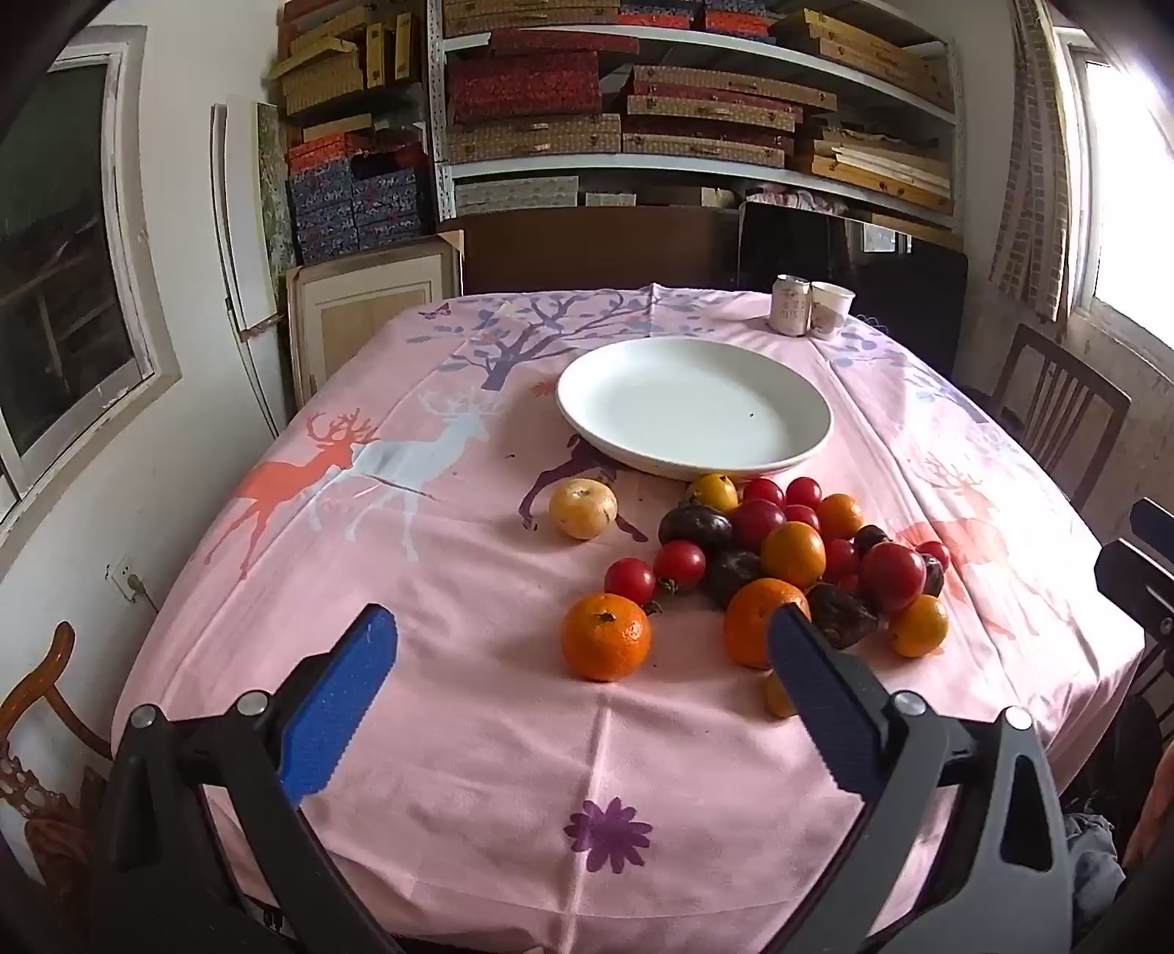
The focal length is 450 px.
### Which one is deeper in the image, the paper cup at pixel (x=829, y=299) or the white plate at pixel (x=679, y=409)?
It would be the paper cup.

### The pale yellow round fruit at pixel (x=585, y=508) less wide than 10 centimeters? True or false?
True.

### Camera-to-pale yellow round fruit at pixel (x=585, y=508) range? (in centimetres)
About 28.6 centimeters.

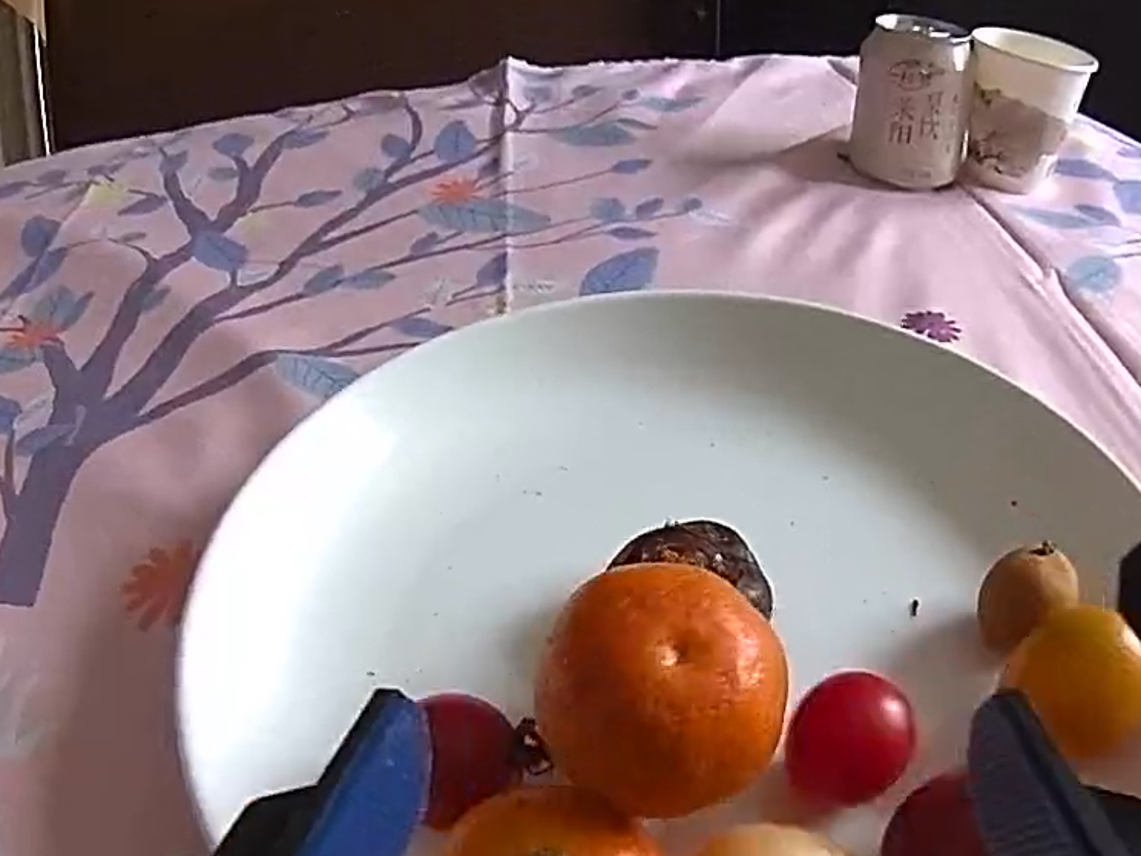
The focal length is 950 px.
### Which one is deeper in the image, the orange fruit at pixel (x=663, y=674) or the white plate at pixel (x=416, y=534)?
It would be the white plate.

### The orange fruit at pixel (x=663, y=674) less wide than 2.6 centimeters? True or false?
False.

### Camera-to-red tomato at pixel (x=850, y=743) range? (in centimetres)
About 19.4 centimeters.

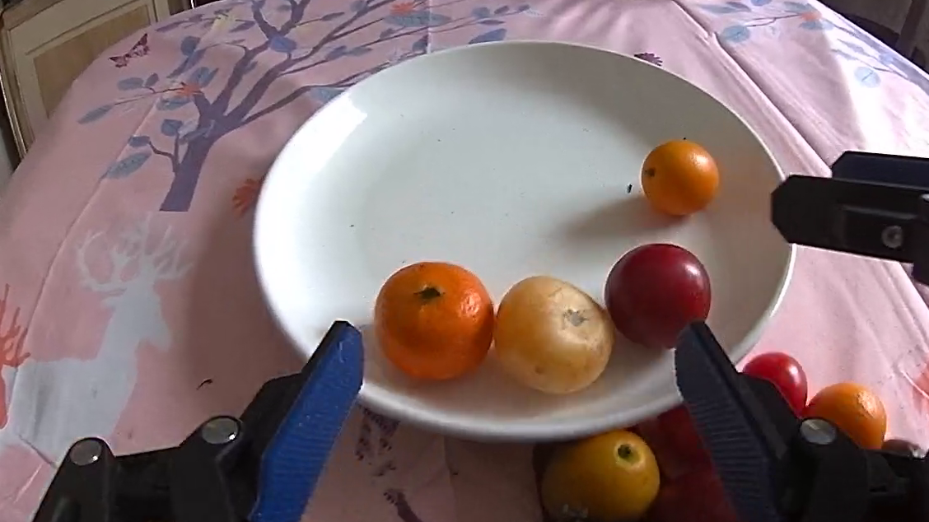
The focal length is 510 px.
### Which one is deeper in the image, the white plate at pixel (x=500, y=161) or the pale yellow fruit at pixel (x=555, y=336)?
It would be the white plate.

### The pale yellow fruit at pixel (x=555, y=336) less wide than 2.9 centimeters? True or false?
False.

